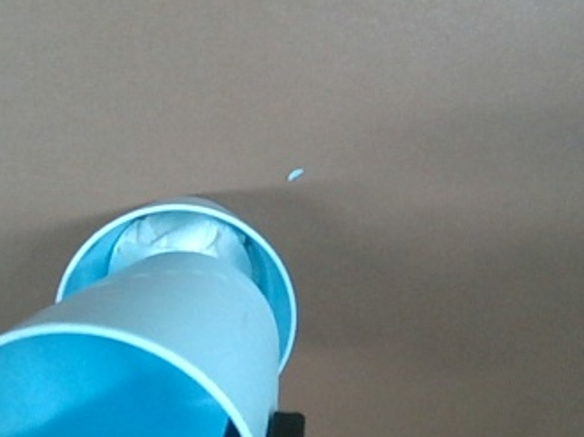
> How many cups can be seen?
There are two cups in view.
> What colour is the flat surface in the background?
Greyish brown
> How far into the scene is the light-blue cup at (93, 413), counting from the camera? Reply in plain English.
Roughly 18.8 cm from the viewpoint.
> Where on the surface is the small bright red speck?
The small speck is pale blue rather than red, and it lies just above and to the right of the cup rim.
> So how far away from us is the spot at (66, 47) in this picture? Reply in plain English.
It's about 27.5 cm away.
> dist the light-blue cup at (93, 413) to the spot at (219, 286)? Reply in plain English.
They're about 5.0 cm apart.
